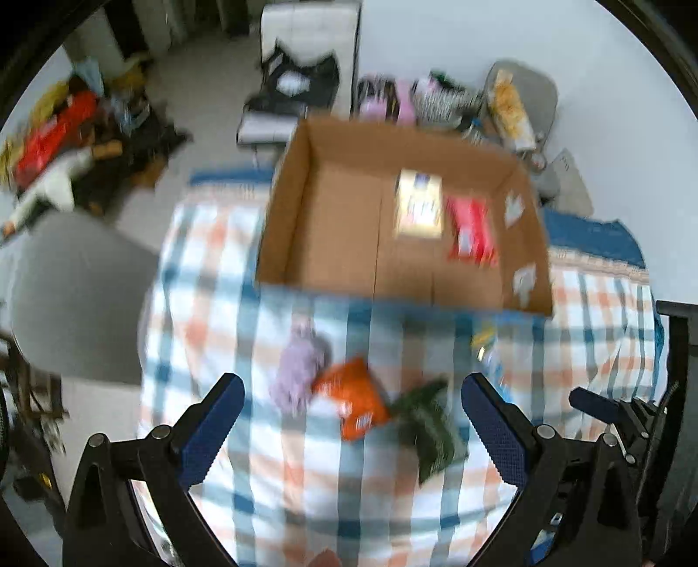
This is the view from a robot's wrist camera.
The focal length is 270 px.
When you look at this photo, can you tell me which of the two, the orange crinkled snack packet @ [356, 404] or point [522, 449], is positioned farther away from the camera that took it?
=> The orange crinkled snack packet @ [356, 404]
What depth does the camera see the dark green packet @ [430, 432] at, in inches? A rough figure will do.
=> 11 in
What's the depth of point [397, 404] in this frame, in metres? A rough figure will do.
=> 0.31 m
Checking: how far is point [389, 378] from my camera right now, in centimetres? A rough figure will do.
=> 33 cm
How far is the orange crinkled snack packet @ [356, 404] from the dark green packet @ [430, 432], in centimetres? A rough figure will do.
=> 10 cm
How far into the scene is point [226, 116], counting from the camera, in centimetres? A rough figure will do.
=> 139 cm
